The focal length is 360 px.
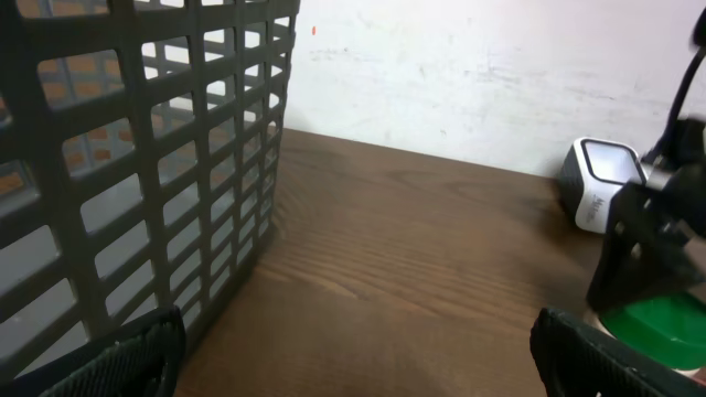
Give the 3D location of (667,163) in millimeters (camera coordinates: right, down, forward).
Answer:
(217, -25, 246)

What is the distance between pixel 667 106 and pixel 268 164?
57.0 cm

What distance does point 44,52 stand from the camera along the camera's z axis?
0.300 feet

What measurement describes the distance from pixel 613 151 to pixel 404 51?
324 millimetres

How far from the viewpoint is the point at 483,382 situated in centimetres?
26.5

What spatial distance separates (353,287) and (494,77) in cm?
39.1

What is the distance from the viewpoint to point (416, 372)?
26.6 centimetres

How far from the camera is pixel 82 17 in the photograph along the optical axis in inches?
3.89

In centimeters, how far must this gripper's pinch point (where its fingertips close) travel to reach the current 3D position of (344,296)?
23.3

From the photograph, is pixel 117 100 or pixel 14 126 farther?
pixel 117 100

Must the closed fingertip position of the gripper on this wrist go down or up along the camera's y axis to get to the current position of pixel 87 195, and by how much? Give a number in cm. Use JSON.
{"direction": "up", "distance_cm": 3.5}

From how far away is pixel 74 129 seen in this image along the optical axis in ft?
0.34

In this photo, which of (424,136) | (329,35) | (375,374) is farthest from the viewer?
(424,136)

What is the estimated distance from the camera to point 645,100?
1.662 feet

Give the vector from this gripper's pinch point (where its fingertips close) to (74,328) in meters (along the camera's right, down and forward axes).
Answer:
(-0.108, 0.016, 0.042)

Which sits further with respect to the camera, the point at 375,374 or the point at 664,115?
the point at 664,115

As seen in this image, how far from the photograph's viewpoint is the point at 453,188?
20.31 inches

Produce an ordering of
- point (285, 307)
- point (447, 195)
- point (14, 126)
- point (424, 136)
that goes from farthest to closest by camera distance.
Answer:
point (424, 136)
point (447, 195)
point (285, 307)
point (14, 126)

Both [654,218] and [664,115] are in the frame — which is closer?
[654,218]

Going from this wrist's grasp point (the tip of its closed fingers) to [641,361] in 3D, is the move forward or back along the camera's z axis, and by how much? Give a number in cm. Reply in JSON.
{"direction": "back", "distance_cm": 3.0}

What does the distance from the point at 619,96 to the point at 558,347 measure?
57.1 cm

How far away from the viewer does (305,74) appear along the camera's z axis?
59.0 centimetres

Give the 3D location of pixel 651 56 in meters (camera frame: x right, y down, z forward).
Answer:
(0.401, -0.193, 0.480)

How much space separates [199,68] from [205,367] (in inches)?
7.99

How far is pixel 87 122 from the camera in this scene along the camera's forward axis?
10.9cm

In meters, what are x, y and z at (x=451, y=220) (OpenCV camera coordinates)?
(0.119, 0.026, 0.445)

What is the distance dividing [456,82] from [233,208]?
43.4 cm
